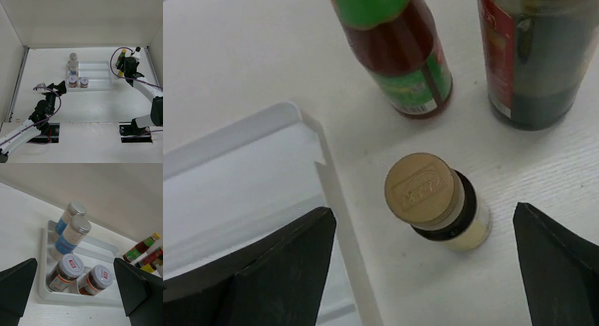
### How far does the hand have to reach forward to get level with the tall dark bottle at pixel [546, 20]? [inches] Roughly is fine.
3

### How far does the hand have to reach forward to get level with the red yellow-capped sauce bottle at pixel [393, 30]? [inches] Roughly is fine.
4

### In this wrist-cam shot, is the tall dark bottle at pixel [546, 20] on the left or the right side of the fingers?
right

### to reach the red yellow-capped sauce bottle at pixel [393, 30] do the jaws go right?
no

